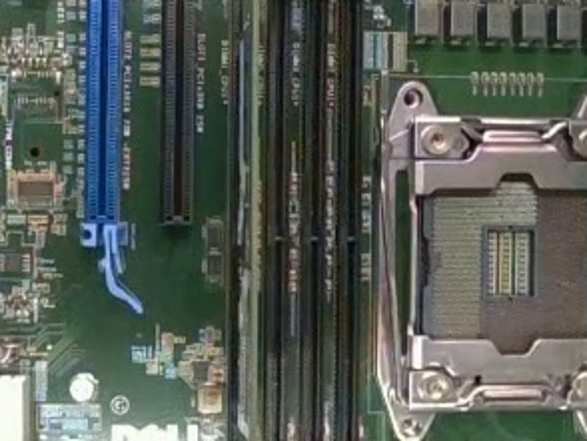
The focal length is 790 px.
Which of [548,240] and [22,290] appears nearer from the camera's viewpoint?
[22,290]

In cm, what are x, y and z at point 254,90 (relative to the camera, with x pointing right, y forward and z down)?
(-1.1, 20.8, -3.4)

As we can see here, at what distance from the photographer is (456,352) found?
0.748ft

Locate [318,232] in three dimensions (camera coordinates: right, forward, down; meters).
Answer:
(0.007, 0.225, 0.003)

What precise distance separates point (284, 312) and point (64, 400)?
6.6 cm

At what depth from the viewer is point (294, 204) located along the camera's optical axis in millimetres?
224

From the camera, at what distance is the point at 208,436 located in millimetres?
222

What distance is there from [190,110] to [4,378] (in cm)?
9.0

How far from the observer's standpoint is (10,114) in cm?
21.4

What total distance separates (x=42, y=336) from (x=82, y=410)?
0.02 metres

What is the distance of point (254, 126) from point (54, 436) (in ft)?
0.34

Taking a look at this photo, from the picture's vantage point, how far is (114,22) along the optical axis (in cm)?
21.4

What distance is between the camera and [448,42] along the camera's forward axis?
232mm

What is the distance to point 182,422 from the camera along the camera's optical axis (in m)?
0.22

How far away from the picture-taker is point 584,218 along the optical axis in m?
0.24

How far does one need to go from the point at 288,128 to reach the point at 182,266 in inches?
1.94

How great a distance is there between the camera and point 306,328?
0.23 meters

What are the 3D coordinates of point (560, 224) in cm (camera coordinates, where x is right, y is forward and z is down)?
(7.6, 23.5, 0.1)

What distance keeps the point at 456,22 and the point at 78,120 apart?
110 millimetres
